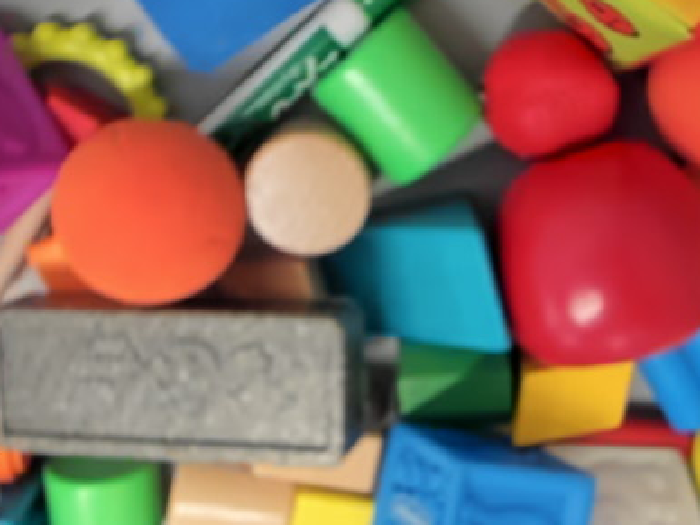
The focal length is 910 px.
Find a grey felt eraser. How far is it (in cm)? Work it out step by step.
Pixel: (96, 377)
Edges: (173, 461), (175, 307)
Size in the image = sqrt((175 - 173)**2 + (461 - 307)**2) = 154 px
Physical size ~ 5.2 cm
Depth = focal length * physical size / size in the image = 910 * 5.2 / 154 = 30.7 cm
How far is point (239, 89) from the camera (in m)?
0.32
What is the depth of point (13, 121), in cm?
29.4
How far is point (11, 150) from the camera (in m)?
0.29
